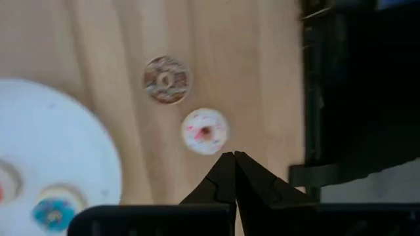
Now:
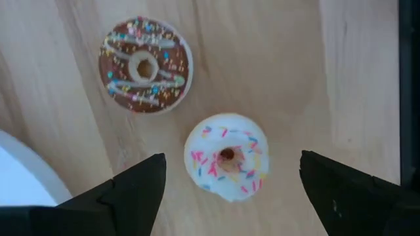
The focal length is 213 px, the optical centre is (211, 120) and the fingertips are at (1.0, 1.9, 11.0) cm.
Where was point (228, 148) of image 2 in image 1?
[205, 126]
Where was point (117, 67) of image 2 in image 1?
[154, 78]
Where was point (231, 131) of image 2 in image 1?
[208, 117]
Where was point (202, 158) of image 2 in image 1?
[191, 130]
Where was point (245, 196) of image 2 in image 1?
[213, 152]
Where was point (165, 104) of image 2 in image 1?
[174, 100]
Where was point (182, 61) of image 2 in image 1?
[186, 79]
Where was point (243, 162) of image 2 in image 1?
[213, 135]
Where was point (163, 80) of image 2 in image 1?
[175, 88]
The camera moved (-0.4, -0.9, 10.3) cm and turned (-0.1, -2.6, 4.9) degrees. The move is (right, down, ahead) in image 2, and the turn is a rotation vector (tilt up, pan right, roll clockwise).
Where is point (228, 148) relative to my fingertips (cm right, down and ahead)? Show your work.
Same point in image 1: (205, 126)
Lens distortion: small
Without the rotation = (205, 126) rotated by (0.1, 2.6, -4.9) degrees = (215, 126)
Disparity in y = 126 - 148 = -22 px
Pixels from centre = 126 - 120 = 6 px
Depth = (focal length * move down - pixels from centre * move ahead) / disparity = (213 * (-0.9) - 6 * 10.3) / (-22) = (-191.7 - 61.8) / (-22) = -253.5 / (-22) = 11.5 cm
Right of the camera = (x - centre x) * depth / focal length = (228 - 211) * 11.5 / 213 = 0.9 cm
Down from the camera = (y - centre y) * depth / focal length = (148 - 120) * 11.5 / 213 = 1.5 cm
Offset = (right, down, depth) - fingertips = (0.9, 1.5, 11.5) - (1.0, 1.9, 11.0) = (-0.1, -0.4, 0.5) cm
Would the fingertips close on that exact spot? maybe
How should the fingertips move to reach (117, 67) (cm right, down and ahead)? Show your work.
Same point in image 1: (154, 78)
Lens distortion: small
Without the rotation = (154, 78) rotated by (0.1, 2.6, -4.9) degrees = (161, 83)
Disparity in x = 161 - 117 = 44 px
Pixels from centre = 161 - 211 = -50 px
Depth = (focal length * move right - pixels from centre * move ahead) / disparity = (213 * (-0.4) - (-50) * 10.3) / 44 = (-85.2 - (-515)) / 44 = 429.8 / 44 = 9.8 cm
Right of the camera = (x - centre x) * depth / focal length = (117 - 211) * 9.8 / 213 = -4.3 cm
Down from the camera = (y - centre y) * depth / focal length = (67 - 120) * 9.8 / 213 = -2.4 cm
Offset = (right, down, depth) - fingertips = (-4.3, -2.4, 9.8) - (1.0, 1.9, 11.0) = (-5.3, -4.3, -1.2) cm
Would the fingertips close on that exact spot? no
